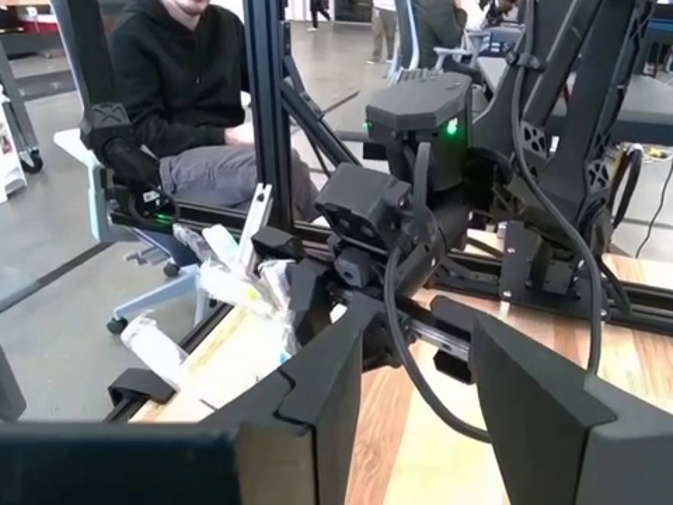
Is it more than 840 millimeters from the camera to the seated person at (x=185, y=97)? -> Yes
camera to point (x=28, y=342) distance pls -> 1708 millimeters
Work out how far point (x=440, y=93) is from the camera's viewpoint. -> 301 millimeters
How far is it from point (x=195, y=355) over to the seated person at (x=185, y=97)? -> 1097 millimeters
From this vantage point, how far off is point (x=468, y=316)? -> 246 millimeters
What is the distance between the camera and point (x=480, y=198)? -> 351 millimeters
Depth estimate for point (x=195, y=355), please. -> 483 millimeters
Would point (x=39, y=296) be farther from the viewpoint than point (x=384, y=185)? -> Yes
